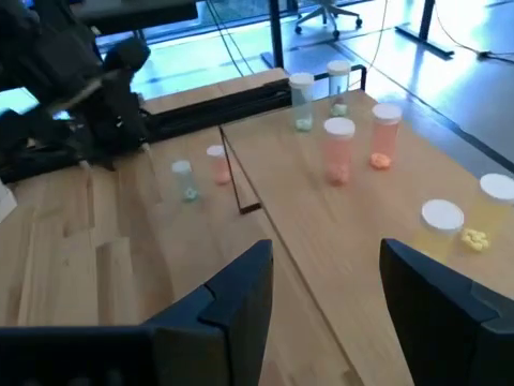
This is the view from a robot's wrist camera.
Let me know if the pink bottle at pixel (x=386, y=112) or the white cap at pixel (x=440, y=213) is nearer to the fingertips. The white cap.
